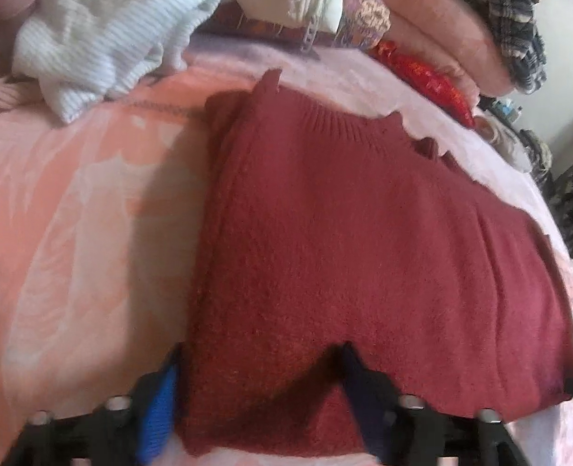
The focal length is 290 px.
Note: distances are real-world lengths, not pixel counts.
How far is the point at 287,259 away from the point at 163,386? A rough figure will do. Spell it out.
Eight centimetres.
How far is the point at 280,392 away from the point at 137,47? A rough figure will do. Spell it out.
Twenty-five centimetres.
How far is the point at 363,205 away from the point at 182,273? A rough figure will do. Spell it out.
Twelve centimetres.
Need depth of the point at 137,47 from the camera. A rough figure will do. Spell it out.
Seventeen centimetres.
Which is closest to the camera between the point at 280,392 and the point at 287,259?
The point at 280,392.
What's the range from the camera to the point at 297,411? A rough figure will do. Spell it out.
Ten centimetres.
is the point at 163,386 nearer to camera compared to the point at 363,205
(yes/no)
Yes.
